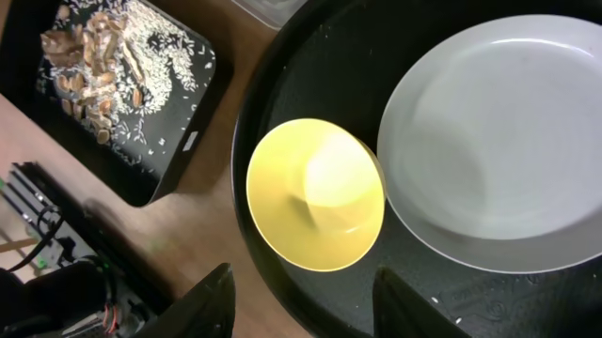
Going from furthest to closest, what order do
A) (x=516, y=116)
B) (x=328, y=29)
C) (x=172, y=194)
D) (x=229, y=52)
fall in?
(x=172, y=194) > (x=229, y=52) > (x=328, y=29) > (x=516, y=116)

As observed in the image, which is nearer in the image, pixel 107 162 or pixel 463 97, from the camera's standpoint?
pixel 463 97

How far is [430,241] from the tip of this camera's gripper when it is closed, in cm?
18.6

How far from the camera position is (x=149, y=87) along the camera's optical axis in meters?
0.338

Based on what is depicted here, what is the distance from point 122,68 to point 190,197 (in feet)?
0.552

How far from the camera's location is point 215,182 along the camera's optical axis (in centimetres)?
32.9

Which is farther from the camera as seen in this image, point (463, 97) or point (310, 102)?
point (310, 102)

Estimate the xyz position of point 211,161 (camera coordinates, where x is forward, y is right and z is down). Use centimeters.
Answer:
(32.8, -9.4, -0.7)

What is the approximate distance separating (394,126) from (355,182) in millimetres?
59

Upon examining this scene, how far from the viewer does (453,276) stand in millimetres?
260

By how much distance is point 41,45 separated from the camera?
0.378 m

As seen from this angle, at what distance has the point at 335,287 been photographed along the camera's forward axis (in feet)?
0.968

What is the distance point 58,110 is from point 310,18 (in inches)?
13.37

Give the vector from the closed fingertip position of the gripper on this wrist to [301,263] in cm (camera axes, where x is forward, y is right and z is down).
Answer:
(15.4, 0.3, 4.3)

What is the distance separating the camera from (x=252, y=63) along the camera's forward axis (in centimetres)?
30.2

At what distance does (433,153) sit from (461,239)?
0.075 meters

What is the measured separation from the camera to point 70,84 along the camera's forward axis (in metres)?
0.371

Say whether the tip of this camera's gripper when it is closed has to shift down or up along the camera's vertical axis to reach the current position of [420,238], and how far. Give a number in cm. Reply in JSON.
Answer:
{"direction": "down", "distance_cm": 2.1}

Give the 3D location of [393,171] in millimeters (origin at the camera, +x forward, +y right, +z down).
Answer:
(261, 81, 3)

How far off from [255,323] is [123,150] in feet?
0.822

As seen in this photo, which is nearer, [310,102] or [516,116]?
[516,116]

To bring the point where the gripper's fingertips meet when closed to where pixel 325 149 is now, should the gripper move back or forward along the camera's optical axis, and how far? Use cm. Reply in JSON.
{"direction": "forward", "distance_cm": 17.0}

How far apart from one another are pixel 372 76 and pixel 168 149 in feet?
0.753

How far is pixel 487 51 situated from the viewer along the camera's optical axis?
23.2cm

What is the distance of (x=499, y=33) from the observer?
0.727ft

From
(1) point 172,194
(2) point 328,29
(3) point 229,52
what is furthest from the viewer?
(1) point 172,194

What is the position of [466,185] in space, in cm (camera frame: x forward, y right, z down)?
(24.8, 13.7, 1.4)
